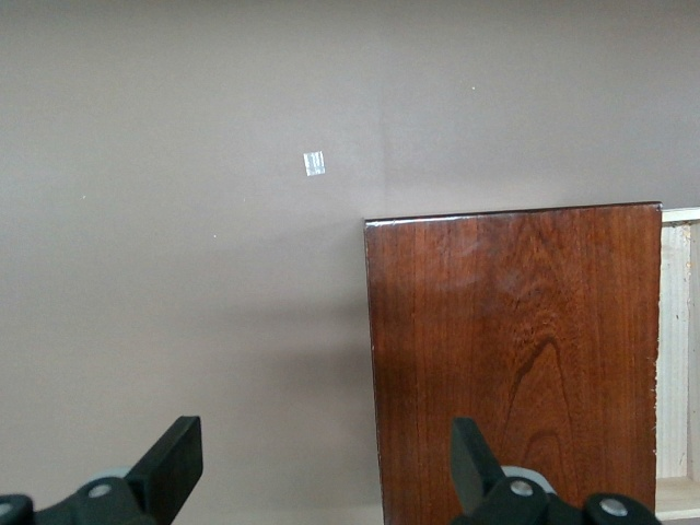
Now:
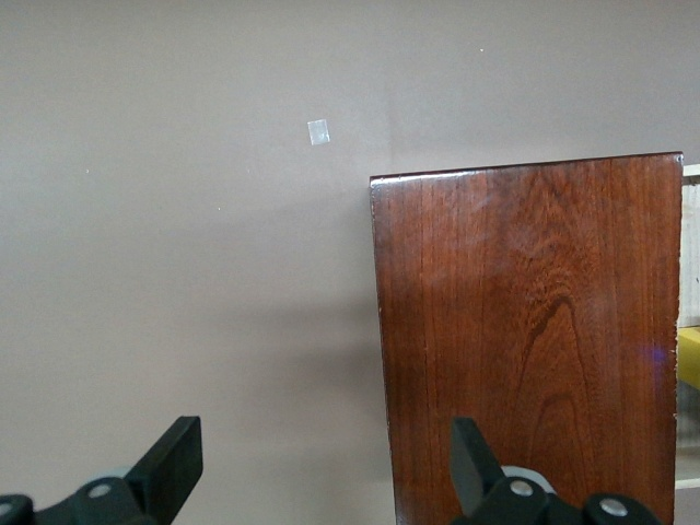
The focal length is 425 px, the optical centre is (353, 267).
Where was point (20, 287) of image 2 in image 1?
[13, 310]
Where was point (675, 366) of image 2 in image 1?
[655, 405]
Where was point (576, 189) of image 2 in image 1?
[562, 236]
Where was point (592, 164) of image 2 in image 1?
[577, 212]
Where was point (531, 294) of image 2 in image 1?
[518, 335]
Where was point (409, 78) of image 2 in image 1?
[403, 113]
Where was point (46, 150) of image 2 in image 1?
[44, 175]
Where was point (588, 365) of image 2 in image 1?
[573, 403]
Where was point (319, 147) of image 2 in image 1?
[315, 177]
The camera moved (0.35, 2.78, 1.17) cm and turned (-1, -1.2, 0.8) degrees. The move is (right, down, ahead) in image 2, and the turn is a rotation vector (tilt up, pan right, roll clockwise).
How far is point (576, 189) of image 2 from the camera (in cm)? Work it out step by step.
In image 1: (562, 236)
Lens distortion: small
Without the rotation = (562, 236) rotated by (1, 1.2, -0.8) degrees = (573, 225)
Parallax in y = 225 − 189 = 36 px
Pixels from centre = 225 − 267 = -42 px
Depth = (focal length × move down − pixels from centre × move ahead) ÷ parallax = (425 × 2.78 − (-42) × 1.17) ÷ 36 = (1181.5 − (-49.14)) ÷ 36 = 1230.64 ÷ 36 = 34.2 cm
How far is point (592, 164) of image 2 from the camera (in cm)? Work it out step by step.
In image 1: (577, 212)
Lens distortion: small
Without the rotation = (577, 212) rotated by (1, 1.2, -0.8) degrees = (588, 201)
Parallax in y = 201 − 164 = 37 px
Pixels from centre = 201 − 267 = -66 px
Depth = (focal length × move down − pixels from centre × move ahead) ÷ parallax = (425 × 2.78 − (-66) × 1.17) ÷ 37 = (1181.5 − (-77.22)) ÷ 37 = 1258.72 ÷ 37 = 34.0 cm
